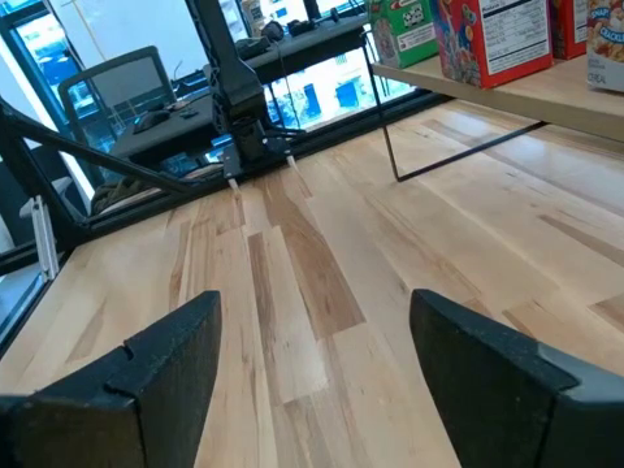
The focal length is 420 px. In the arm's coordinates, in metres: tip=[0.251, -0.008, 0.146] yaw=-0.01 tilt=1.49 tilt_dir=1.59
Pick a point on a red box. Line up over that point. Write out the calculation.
Red box: pixel (568, 40)
Going straight down, the gripper lands: below the picture
Gap right in the picture ≈ 0.171 m
Gap up in the picture ≈ 0.185 m
Picture right, in the arm's axes = (cos(yaw), sin(yaw)) = (cos(-0.01), sin(-0.01)) = (1.000, -0.010)
Picture up, in the arm's axes = (-sin(yaw), cos(yaw)) = (0.010, 1.000)
Move = gap right × picture right + gap up × picture up = 0.171 × (1.000, -0.010) + 0.185 × (0.010, 1.000) = (0.173, 0.183) m
Goal = tip + move = (0.251, -0.008) + (0.173, 0.183) = (0.424, 0.175) m
Distance to move = √(0.173² + 0.183²) = 0.252 m
Already lined up (within 0.02 m)? 0.252 ≥ 0.02, so no
